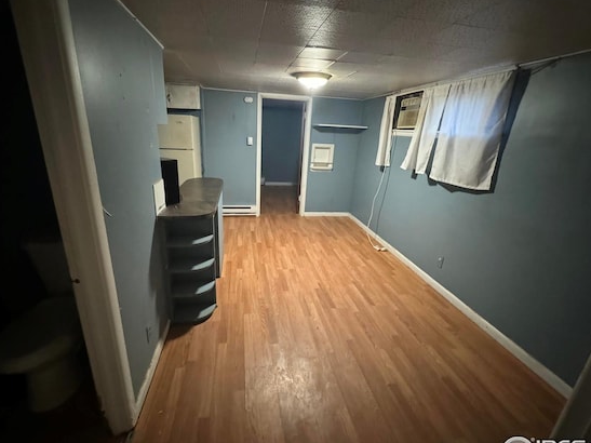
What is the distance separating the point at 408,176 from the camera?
133 inches

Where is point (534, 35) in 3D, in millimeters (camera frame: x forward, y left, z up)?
(1417, -1239, 971)

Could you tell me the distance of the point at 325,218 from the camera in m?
4.92

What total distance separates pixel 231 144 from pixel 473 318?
3936 mm

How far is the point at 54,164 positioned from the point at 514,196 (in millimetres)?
2822

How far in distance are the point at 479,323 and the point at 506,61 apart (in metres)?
2.09

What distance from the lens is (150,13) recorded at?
134 cm

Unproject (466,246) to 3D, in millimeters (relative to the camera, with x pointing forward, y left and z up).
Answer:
(2548, -1593, -236)

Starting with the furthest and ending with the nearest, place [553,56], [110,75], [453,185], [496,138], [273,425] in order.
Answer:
[453,185] → [496,138] → [553,56] → [273,425] → [110,75]

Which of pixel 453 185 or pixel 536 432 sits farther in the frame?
pixel 453 185

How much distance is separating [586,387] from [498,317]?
6.50 feet

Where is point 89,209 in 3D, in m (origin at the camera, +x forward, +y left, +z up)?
(1.02, 0.81, 0.05)

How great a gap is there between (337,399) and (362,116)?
166 inches

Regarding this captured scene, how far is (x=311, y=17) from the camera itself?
1.30m

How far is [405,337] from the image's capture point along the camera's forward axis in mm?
2213

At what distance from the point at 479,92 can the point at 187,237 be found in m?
2.70

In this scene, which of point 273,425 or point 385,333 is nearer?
point 273,425

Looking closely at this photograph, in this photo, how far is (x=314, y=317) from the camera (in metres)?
2.38

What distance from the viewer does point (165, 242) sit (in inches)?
76.8

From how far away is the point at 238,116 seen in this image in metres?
4.25

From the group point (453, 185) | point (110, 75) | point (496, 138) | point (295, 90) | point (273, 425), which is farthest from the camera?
point (295, 90)

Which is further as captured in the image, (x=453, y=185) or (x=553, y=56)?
(x=453, y=185)

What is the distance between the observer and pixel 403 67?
2242 millimetres
